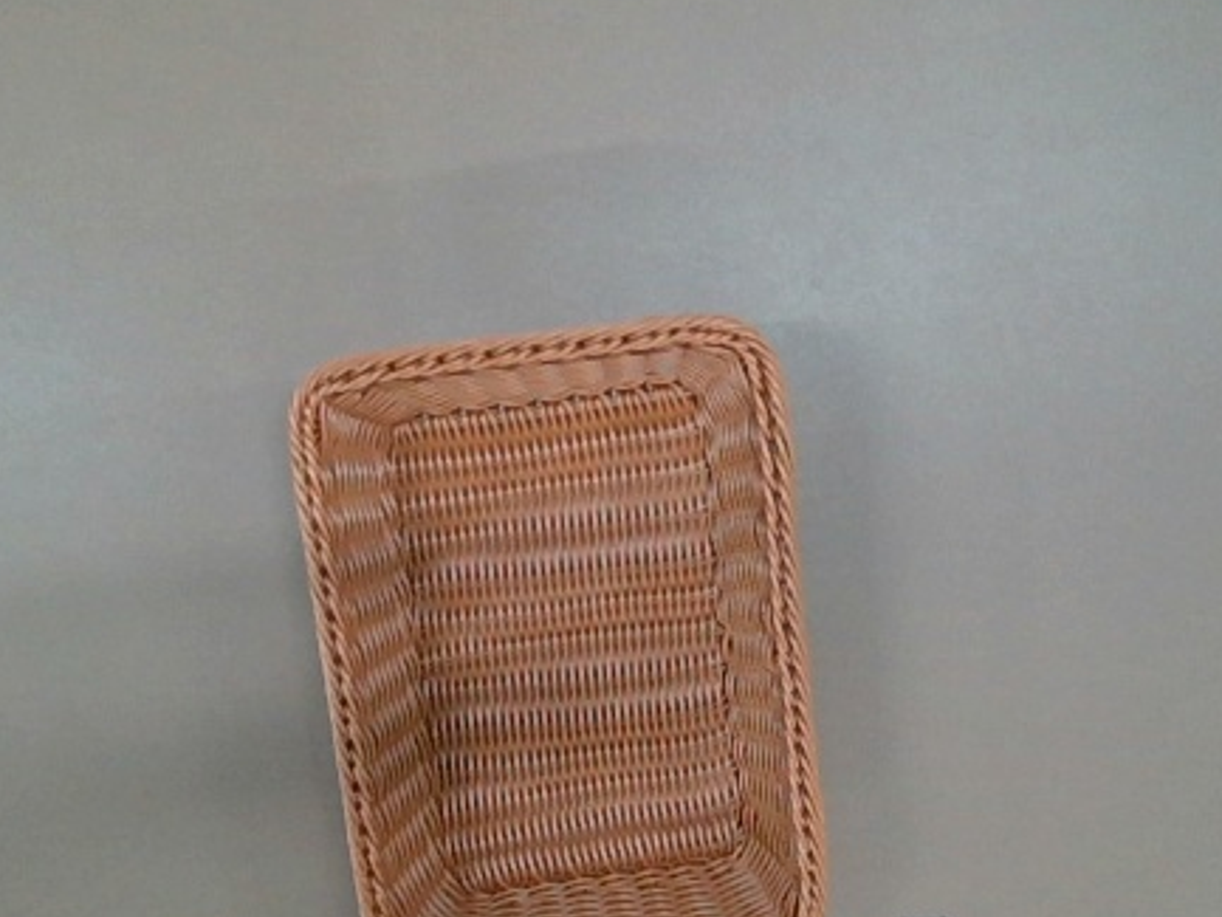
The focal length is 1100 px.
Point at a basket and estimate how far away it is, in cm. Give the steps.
Pixel: (546, 520)
Edge pixels: (327, 688), (801, 633)
Span in the image = sqrt((801 - 327)**2 + (688 - 633)**2) = 477 px
Real span ~ 24.1 cm
Distance from the camera = focal length * real span / span in the image = 1100 * 24.1 / 477 = 55.6 cm
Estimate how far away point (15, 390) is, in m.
0.598
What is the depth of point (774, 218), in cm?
57.8
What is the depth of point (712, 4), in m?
0.563
